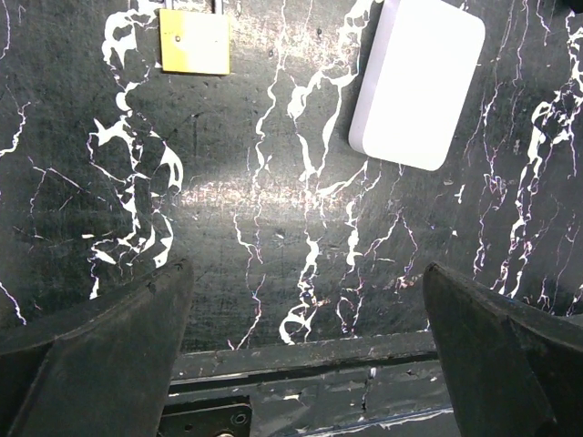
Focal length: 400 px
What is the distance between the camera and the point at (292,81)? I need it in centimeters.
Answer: 25.0 centimeters.
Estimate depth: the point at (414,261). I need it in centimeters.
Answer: 32.7 centimeters.
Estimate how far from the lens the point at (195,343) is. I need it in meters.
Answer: 0.287 meters.
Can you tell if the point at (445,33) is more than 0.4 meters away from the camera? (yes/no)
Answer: No.
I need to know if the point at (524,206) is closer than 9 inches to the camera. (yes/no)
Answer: No.
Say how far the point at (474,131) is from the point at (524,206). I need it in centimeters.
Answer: 9.9 centimeters.
